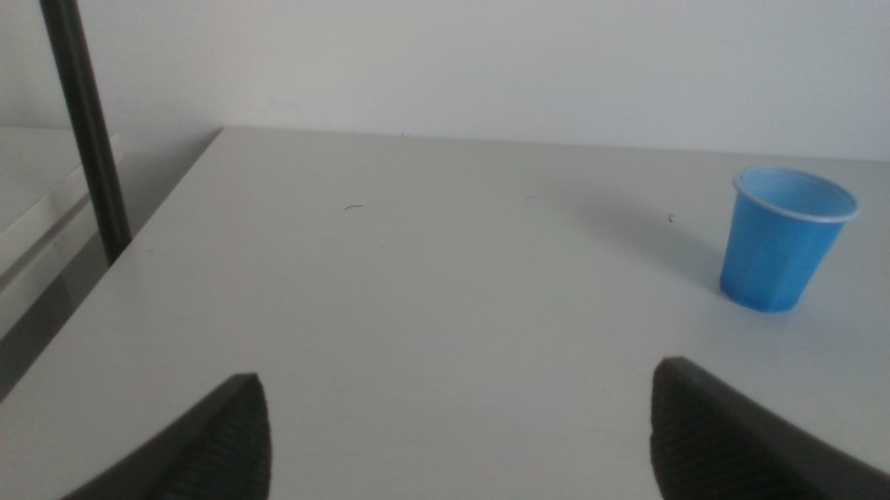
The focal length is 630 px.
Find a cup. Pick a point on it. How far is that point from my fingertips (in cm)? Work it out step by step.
Where the fingertips would meet: pixel (471, 404), depth ≈ 11.9 cm
Cup: pixel (782, 236), depth ≈ 38.2 cm
Ahead = object depth - fingertip depth = 38.2 - 11.9 = 26.3 cm
Right of the fingertips ≈ 19.5 cm
Down from the fingertips ≈ -3.9 cm
Distance = √(ahead² + right² + down²) = √(26.3² + 19.5² + (-3.9)²) = 33.0 cm
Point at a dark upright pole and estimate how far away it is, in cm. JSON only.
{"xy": [82, 125], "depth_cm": 37.8}
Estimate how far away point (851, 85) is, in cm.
61.4
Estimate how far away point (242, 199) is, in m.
0.51
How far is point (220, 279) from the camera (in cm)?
41.0
